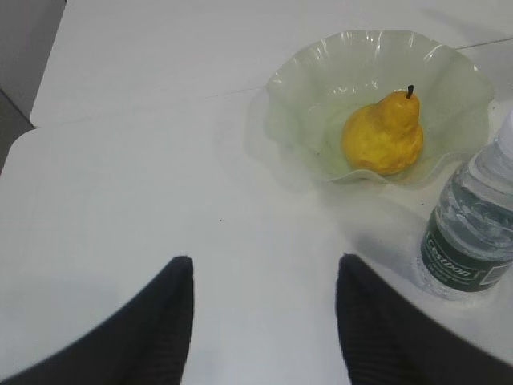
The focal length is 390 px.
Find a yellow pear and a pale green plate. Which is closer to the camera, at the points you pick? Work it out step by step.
Yellow pear: at (381, 142), depth ≈ 35.1 cm
Pale green plate: at (351, 68), depth ≈ 46.4 cm
Depths: 35.1 < 46.4
Closer to the camera: yellow pear
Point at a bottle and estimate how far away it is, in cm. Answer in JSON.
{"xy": [467, 240], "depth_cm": 24.4}
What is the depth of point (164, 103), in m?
0.510
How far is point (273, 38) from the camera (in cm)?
56.1
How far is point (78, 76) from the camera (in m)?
0.572
